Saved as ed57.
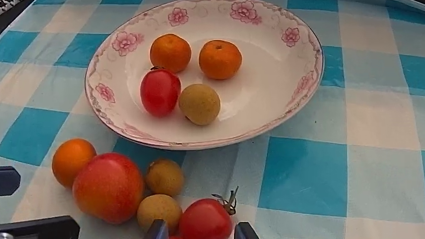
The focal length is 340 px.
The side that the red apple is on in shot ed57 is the left.
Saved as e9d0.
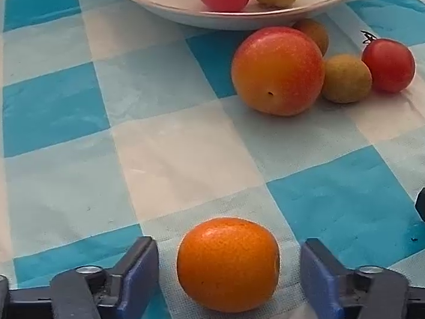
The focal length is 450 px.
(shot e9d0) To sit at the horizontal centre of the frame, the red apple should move left.
